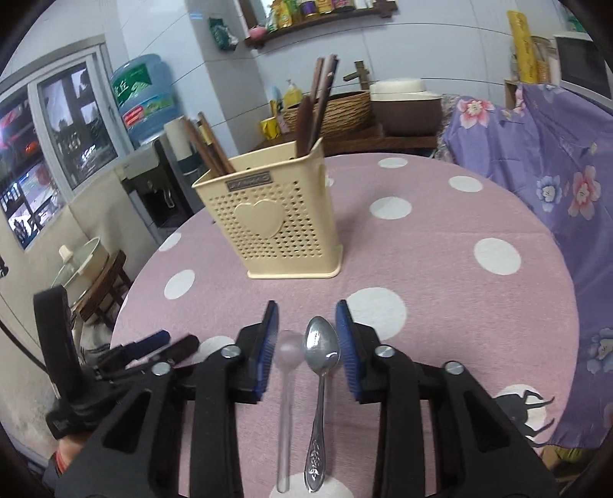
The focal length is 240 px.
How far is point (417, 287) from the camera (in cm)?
24.0
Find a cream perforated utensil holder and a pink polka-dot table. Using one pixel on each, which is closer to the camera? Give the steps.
Cream perforated utensil holder: at (274, 226), depth ≈ 25.1 cm
Pink polka-dot table: at (441, 299), depth ≈ 21.8 cm
Compare the depths: 21.8 < 25.1
Closer to the camera: pink polka-dot table
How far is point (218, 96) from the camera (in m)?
0.792
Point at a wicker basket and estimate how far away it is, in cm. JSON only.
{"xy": [333, 111], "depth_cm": 70.2}
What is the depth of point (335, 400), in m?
0.174
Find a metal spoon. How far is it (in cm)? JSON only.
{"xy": [321, 368], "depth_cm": 18.1}
